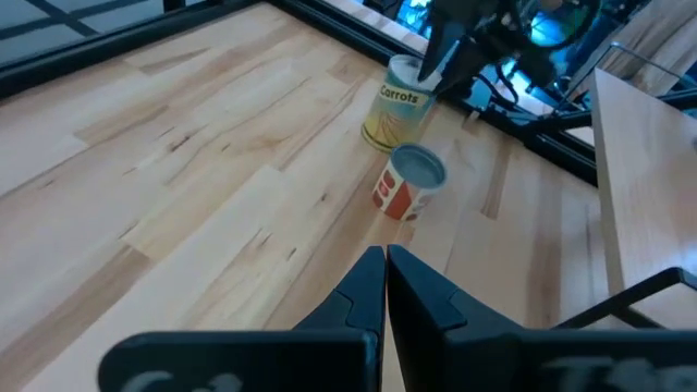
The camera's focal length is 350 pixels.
How far are the tips of the gripper jaws from the red can at (405,188) in millimeters?
about 249 mm
